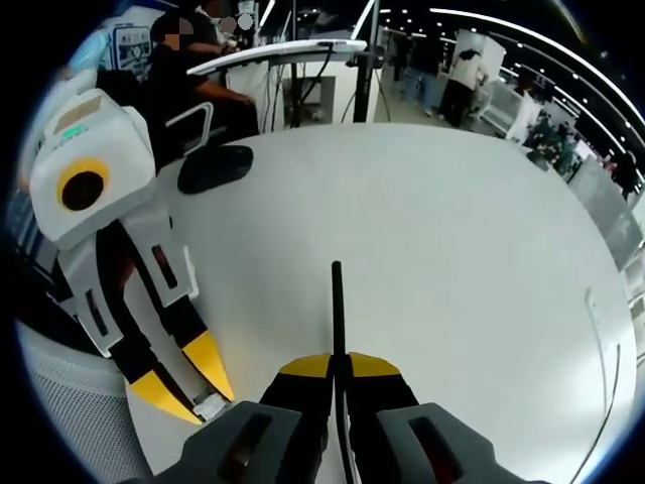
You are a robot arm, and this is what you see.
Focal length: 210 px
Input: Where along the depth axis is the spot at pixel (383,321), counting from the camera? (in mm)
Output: Roughly 141 millimetres.
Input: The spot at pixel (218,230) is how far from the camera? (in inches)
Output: Roughly 7.0 inches.
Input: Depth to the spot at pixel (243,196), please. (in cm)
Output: Roughly 20.4 centimetres.
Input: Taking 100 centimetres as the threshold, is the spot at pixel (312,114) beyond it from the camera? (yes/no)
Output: Yes.
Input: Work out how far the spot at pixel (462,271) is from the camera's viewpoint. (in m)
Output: Roughly 0.166 metres.
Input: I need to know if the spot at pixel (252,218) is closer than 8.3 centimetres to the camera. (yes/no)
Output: No.
